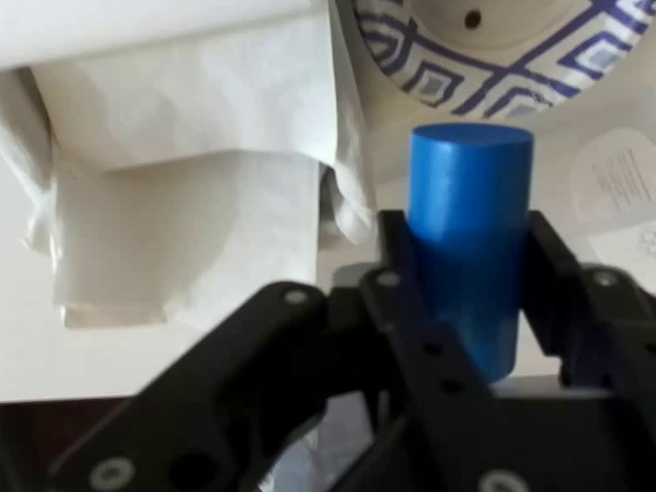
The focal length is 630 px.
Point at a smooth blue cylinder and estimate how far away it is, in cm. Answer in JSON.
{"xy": [469, 157], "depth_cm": 14.1}
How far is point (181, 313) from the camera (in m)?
0.292
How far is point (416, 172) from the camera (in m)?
0.151
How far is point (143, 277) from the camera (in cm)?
28.6
